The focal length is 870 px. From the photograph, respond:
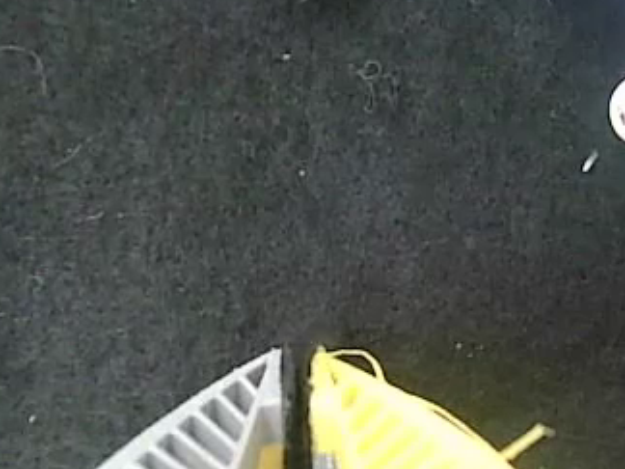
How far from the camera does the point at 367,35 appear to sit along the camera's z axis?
16.2 centimetres

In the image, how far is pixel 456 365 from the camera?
6.13 inches

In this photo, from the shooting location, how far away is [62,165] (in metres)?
0.17

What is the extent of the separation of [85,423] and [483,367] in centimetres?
7.2

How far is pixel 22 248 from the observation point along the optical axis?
0.17 meters

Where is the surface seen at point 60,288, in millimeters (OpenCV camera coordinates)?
(-45, 10, 164)

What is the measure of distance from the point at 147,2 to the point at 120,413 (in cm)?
7.5

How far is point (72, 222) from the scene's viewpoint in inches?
6.46

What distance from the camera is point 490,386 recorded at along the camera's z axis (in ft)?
0.51

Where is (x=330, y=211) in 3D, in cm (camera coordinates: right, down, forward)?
(0.3, -0.4, 16.0)

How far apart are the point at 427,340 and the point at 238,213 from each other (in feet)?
0.14

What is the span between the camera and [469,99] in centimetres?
15.9

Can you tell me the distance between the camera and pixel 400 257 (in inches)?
6.23

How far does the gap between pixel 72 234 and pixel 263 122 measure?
4.0cm

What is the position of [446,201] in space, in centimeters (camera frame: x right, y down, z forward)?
(2.5, -0.6, 15.8)

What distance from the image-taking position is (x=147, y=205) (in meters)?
0.16

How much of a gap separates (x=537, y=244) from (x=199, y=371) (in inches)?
2.58
